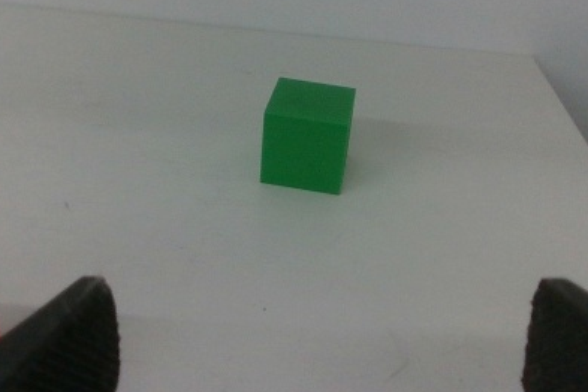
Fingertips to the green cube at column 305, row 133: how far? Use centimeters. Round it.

Approx. 28 centimetres

